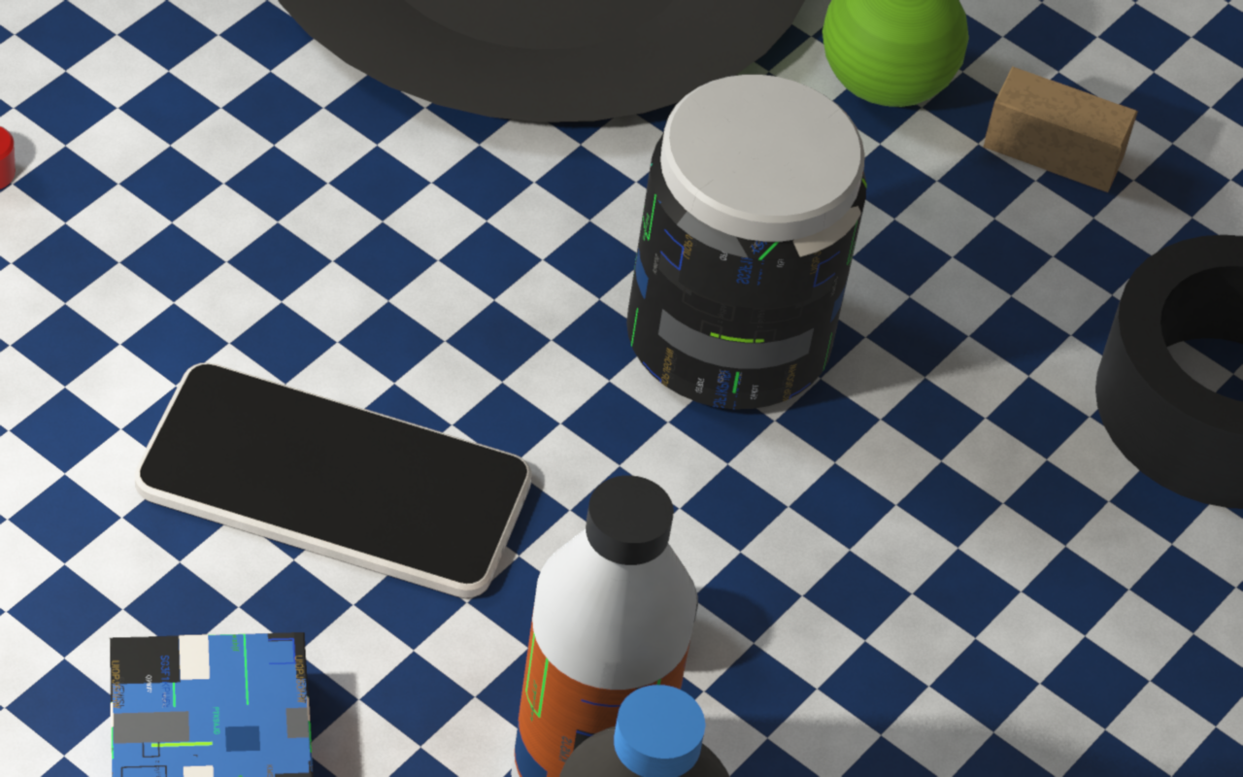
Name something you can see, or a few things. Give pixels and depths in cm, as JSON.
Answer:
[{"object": "jar", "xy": [746, 241], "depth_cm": 142.2}, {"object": "box", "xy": [1059, 128], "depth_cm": 158.8}]

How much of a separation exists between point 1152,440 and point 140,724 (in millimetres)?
442

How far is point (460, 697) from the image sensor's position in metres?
1.397

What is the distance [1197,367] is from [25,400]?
1.647 ft

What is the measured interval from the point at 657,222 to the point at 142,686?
11.13 inches

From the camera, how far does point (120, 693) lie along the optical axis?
4.420 feet

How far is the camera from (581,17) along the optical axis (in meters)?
1.637

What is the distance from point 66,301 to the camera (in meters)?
1.504

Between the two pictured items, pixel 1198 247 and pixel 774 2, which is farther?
pixel 774 2

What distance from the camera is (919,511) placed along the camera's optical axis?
4.851 feet

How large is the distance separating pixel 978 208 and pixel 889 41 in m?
0.085

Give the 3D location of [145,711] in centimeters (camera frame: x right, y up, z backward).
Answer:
(-18.0, -12.2, -134.3)

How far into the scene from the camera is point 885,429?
1505mm

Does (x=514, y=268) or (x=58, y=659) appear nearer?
(x=58, y=659)

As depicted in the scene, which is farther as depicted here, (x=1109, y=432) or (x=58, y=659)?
(x=1109, y=432)

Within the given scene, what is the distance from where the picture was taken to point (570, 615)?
1.268 meters

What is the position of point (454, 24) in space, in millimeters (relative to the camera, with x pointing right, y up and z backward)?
(-76, 166, -1626)

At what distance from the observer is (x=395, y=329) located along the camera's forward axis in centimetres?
151.3
